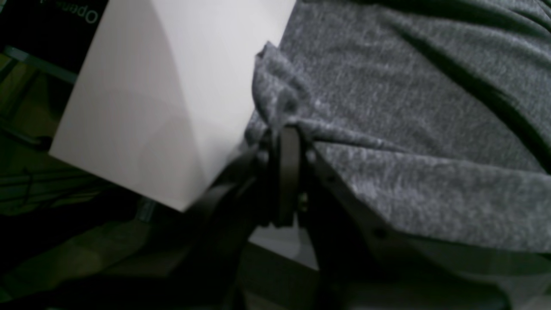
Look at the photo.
**Please give distance of the surface at <290, 24> from the surface at <46, 172>.
1. 36.1 cm
2. 21.1 cm
3. 61.6 cm**
3. 61.6 cm

**What's the distance from my viewpoint to the surface at <226, 28>?
1. 15.4 cm
2. 30.5 cm
3. 10.9 cm
4. 21.7 cm**
4. 21.7 cm

**Estimate the distance from the camera to the surface at <46, 172>.
1. 50.4 cm
2. 79.3 cm**
1. 50.4 cm

**How far is the surface at <389, 99> from the surface at <190, 193>?
1. 42.5 cm
2. 4.7 cm
3. 9.7 cm
4. 20.4 cm**
4. 20.4 cm

**Estimate the real-world distance between the surface at <226, 28> and the surface at <525, 81>.
1. 27.8 cm
2. 38.9 cm**
1. 27.8 cm

**From the camera, how far is the surface at <246, 84>?
1. 8.6 cm
2. 34.4 cm
3. 13.6 cm
4. 21.6 cm**
4. 21.6 cm

**Range to the surface at <389, 99>?
1. 73.9 cm
2. 21.2 cm
3. 39.6 cm**
2. 21.2 cm

